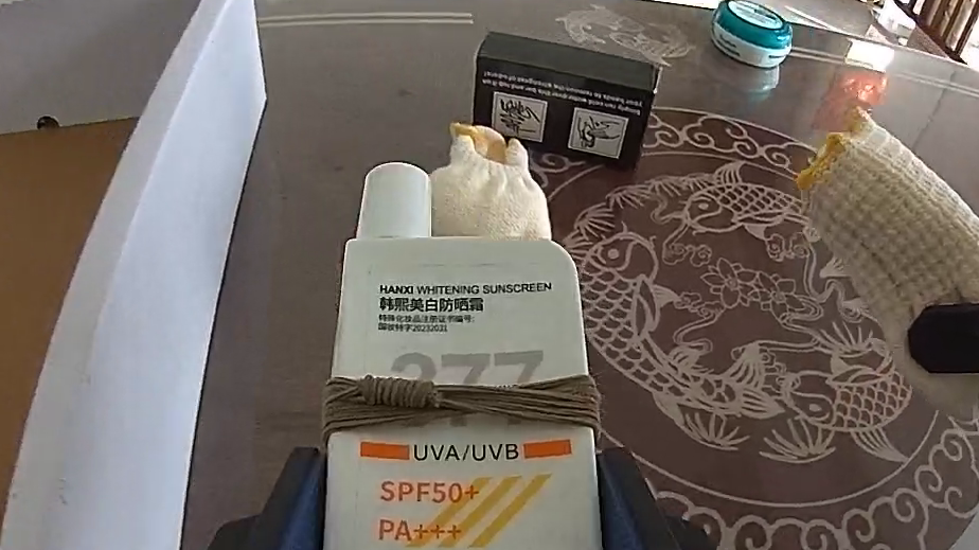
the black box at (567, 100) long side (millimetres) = 99
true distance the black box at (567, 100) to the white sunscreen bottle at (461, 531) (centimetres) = 29.2
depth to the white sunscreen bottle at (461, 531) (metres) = 0.108
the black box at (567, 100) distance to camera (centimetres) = 35.0
